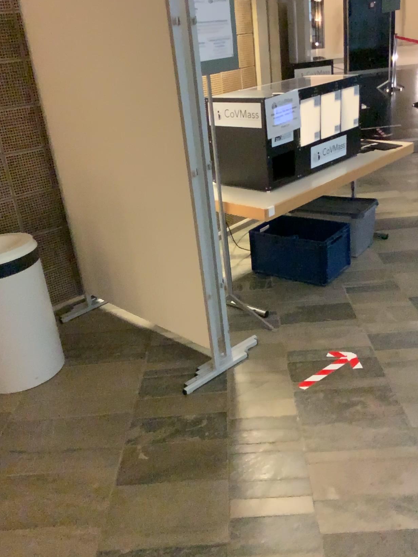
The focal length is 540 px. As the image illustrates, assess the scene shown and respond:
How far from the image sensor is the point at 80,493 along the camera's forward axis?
212cm

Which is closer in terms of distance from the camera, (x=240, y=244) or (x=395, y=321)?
(x=395, y=321)

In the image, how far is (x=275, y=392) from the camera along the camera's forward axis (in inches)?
102

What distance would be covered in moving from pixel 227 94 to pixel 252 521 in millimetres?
2185

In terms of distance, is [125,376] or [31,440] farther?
[125,376]

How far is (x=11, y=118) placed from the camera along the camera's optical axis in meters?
3.08

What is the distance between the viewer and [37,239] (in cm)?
338

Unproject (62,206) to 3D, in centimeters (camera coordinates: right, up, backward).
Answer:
(-93, 46, -342)

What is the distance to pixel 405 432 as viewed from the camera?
220cm

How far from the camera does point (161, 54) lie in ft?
7.20

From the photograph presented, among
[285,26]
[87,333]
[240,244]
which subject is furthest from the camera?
[285,26]

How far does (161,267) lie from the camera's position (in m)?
2.78

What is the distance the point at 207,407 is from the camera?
2530mm

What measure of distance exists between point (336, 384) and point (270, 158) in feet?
4.31

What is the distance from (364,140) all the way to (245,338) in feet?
6.20

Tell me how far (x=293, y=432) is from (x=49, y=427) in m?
1.12

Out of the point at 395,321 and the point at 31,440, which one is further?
the point at 395,321

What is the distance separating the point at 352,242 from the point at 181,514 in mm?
2514

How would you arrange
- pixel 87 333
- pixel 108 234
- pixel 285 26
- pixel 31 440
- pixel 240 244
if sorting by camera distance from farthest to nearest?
pixel 285 26 > pixel 240 244 > pixel 87 333 > pixel 108 234 > pixel 31 440

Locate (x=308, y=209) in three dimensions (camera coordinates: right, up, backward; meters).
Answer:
(0.74, 0.52, -3.98)

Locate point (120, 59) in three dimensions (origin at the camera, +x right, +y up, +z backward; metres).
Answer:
(-0.39, 0.98, -2.38)

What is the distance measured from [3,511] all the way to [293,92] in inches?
102

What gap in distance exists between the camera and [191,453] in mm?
2257
